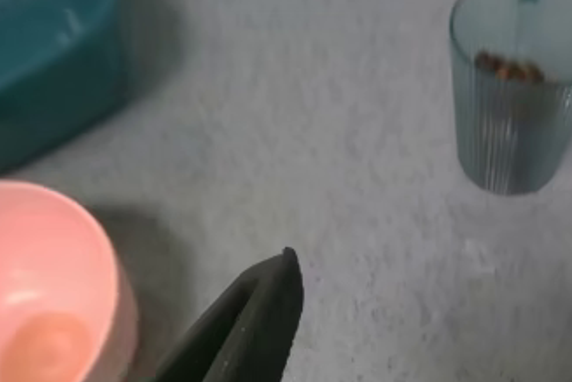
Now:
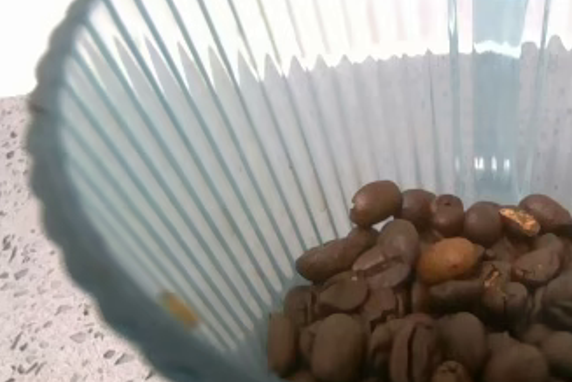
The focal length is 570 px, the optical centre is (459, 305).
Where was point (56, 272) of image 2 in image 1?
[339, 61]
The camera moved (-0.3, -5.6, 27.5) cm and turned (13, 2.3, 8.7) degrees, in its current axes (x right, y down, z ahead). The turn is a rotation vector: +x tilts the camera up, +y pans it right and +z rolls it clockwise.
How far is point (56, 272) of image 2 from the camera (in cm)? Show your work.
Same point in image 1: (339, 61)
Lens distortion: small
Corrected for the turn = (339, 61) rotated by (-13, -2.3, -8.7) degrees = (299, 222)
Shift in x = 299 − 56 = 243 px
Pixels from centre = 299 − 459 = -160 px
Depth = (focal length × move right − pixels from centre × move ahead) ÷ shift = (570 × (-0.3) − (-160) × 27.5) ÷ 243 = (-171 − (-4400)) ÷ 243 = 4229 ÷ 243 = 17.4 cm
